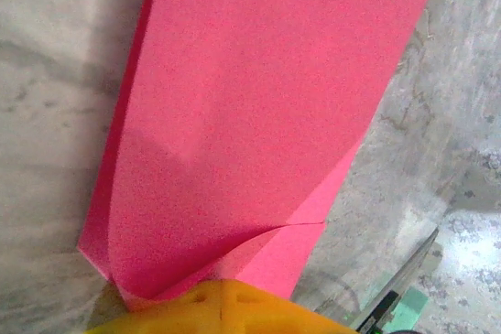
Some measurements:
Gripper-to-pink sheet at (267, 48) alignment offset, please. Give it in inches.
Right by 0.4 in, then up by 2.5 in.

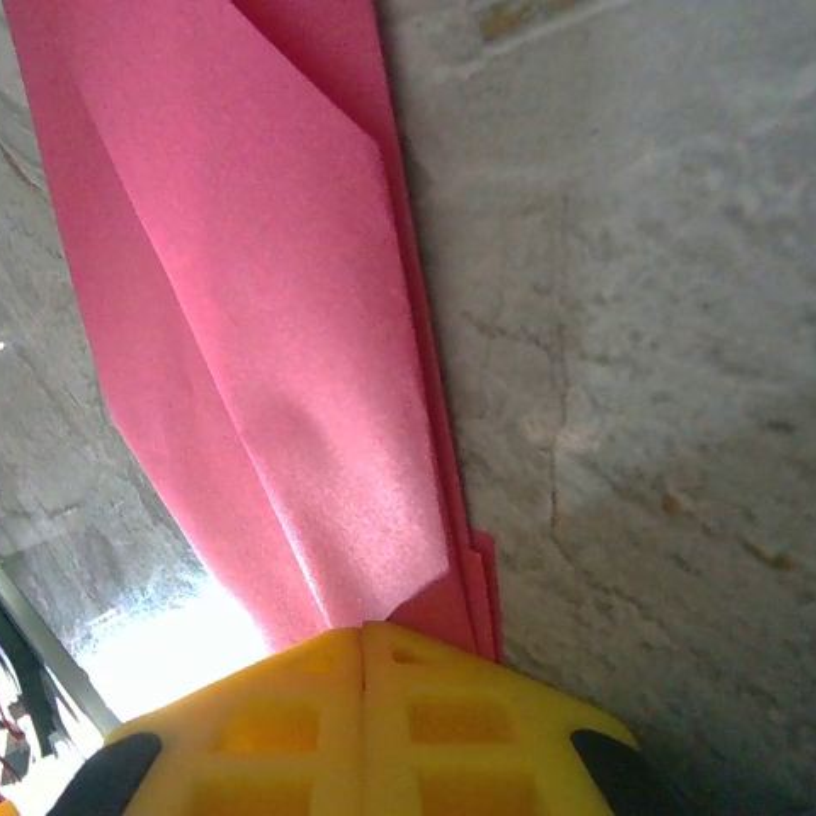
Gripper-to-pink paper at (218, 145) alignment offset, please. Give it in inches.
Left by 0.7 in, then up by 2.6 in.

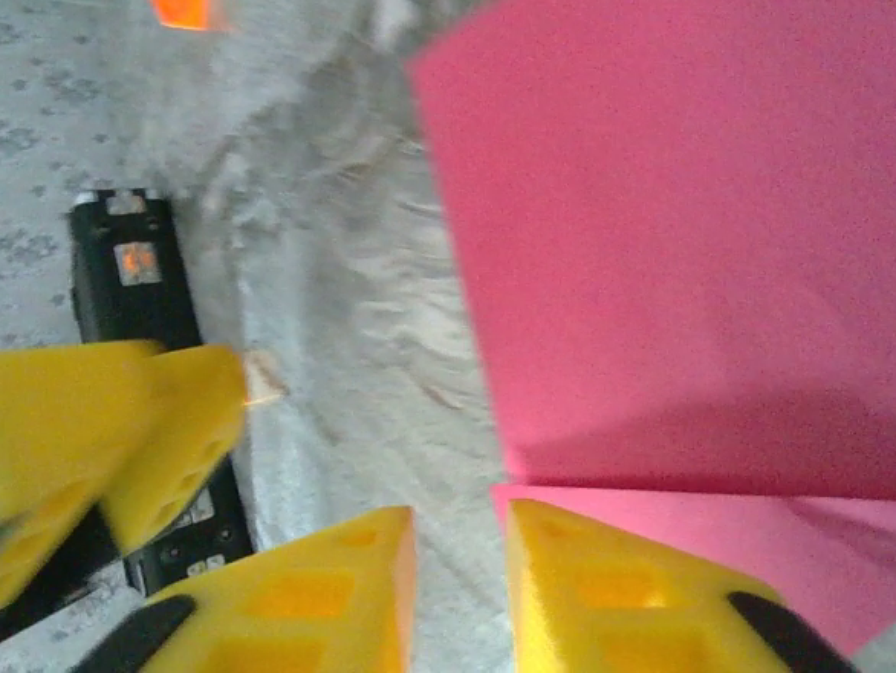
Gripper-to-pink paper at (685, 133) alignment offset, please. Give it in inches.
Right by 1.6 in, then up by 2.2 in.

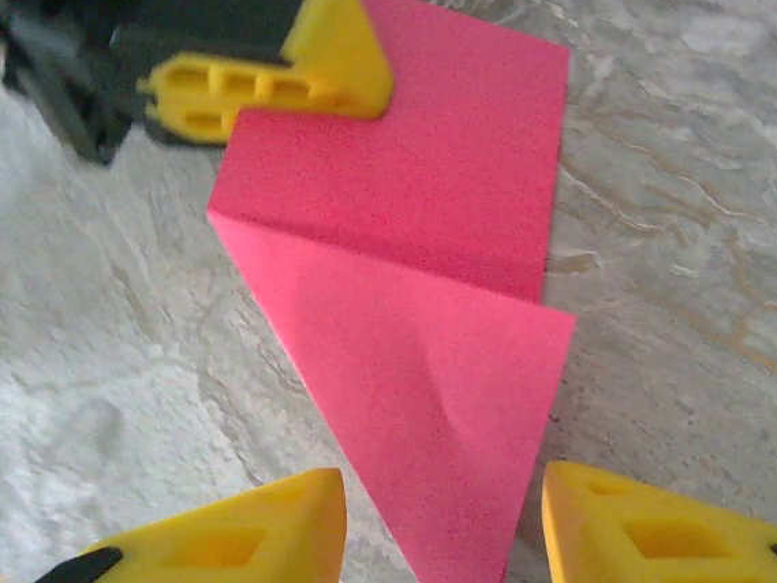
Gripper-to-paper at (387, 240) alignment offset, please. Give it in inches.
Left by 0.6 in, then up by 0.8 in.

